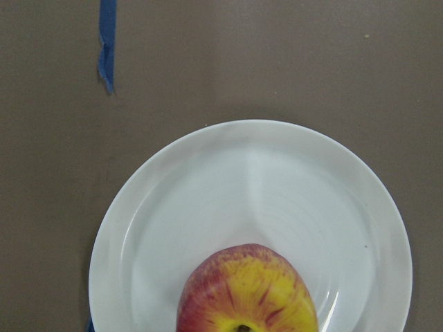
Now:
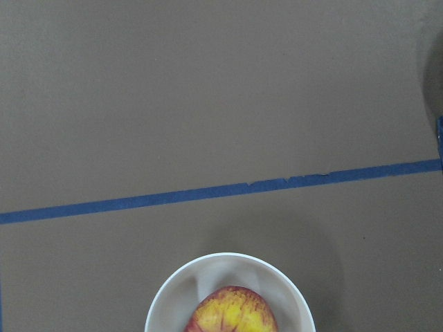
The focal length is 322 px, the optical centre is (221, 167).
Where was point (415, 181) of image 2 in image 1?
out of view
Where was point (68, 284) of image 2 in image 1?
out of view
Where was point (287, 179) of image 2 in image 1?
out of view
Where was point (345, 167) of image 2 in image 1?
out of view
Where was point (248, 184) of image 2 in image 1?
out of view
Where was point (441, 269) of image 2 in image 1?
out of view
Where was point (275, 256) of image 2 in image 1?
out of view
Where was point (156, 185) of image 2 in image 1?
out of view
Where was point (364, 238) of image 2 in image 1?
out of view
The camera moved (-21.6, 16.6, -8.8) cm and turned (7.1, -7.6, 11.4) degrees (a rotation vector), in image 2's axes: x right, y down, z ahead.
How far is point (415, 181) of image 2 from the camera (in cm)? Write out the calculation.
Match in image 1: out of view, so can't triangulate
Depth by eye ≈ 27.0 cm
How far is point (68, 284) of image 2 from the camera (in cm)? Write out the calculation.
Match in image 1: out of view, so can't triangulate
Depth by eye ≈ 28.3 cm
